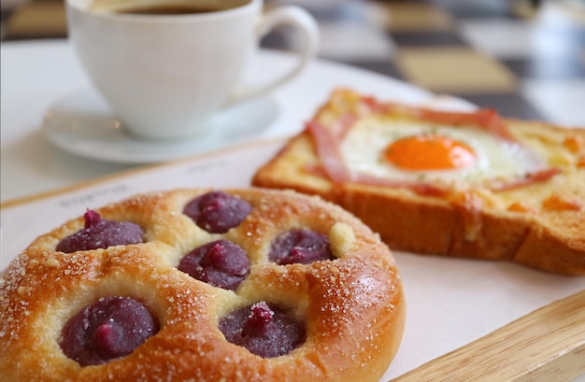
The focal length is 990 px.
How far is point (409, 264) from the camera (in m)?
0.40
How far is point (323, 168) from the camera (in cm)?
43.8
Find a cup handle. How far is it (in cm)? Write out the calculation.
Position in the image: (305, 55)
Edges: (231, 105), (305, 10)
Apparent size = sqrt((305 - 231)^2 + (105 - 10)^2) = 120 px
True size: about 6.1 cm
Distance = focal length * true size / apparent size = 990 * 6.1 / 120 = 50.3 cm
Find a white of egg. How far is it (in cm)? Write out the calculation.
Position in the image: (477, 138)
Edges: (342, 144), (540, 162)
Apparent size = sqrt((540 - 342)^2 + (162 - 144)^2) = 199 px
True size: about 9.1 cm
Distance = focal length * true size / apparent size = 990 * 9.1 / 199 = 45.3 cm
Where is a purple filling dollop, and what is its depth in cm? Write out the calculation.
Position in the image: (107, 331)
Edges: (61, 347), (151, 315)
Apparent size = sqrt((151 - 61)^2 + (347 - 315)^2) = 96 px
True size: about 3.2 cm
Distance = focal length * true size / apparent size = 990 * 3.2 / 96 = 33.0 cm
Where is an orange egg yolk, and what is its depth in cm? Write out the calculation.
Position in the image: (429, 153)
Edges: (383, 152), (475, 155)
Apparent size = sqrt((475 - 383)^2 + (155 - 152)^2) = 92 px
True size: about 4.1 cm
Distance = focal length * true size / apparent size = 990 * 4.1 / 92 = 44.1 cm
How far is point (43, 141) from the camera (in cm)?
48.2
